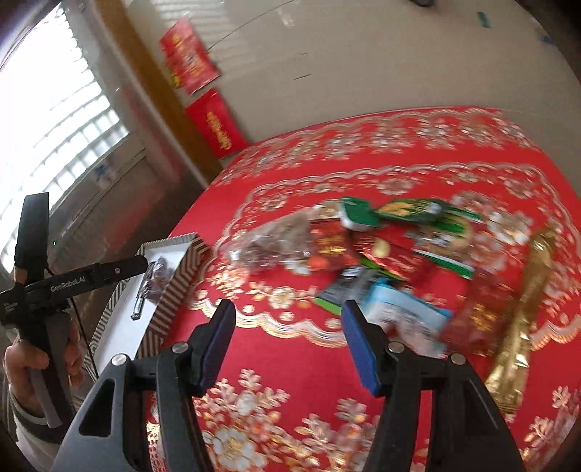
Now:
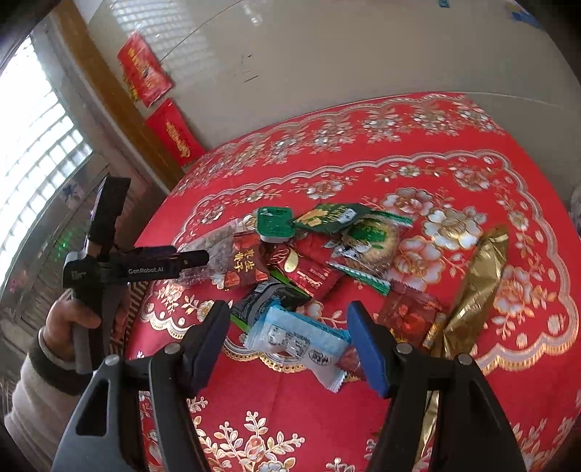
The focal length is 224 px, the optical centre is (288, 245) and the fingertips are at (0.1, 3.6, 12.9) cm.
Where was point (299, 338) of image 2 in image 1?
[410, 315]
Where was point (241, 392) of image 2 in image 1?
[330, 380]
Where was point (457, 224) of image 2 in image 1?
[511, 224]
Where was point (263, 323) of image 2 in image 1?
[371, 302]
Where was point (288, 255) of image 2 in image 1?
[374, 242]
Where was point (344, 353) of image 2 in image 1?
[444, 329]
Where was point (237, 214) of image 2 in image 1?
[304, 203]
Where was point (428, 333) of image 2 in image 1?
[505, 309]
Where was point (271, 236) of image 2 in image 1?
[358, 223]
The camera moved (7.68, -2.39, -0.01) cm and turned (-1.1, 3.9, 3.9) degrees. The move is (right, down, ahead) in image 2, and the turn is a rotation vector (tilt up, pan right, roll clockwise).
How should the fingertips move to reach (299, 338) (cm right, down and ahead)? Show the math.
Same point in image 1: (410, 315)
Lens distortion: too large to triangulate
Depth by eye ≈ 15.2 cm
Right of the camera ≈ 0.8 cm
Down from the camera ≈ 6.8 cm
From the fingertips = (right, down, depth) − fingertips = (0.8, 6.8, 15.2) − (0.1, 3.6, 12.9) = (0.7, 3.2, 2.3) cm
Between the fingers? no
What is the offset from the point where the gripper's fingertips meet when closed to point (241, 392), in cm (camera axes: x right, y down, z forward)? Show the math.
Same point in image 1: (330, 380)
Lens distortion: too large to triangulate
Depth by eye ≈ 16.7 cm
Right of the camera ≈ -4.2 cm
Down from the camera ≈ 13.2 cm
From the fingertips = (right, down, depth) − fingertips = (-4.2, 13.2, 16.7) − (0.1, 3.6, 12.9) = (-4.3, 9.6, 3.8) cm
Between the fingers? no
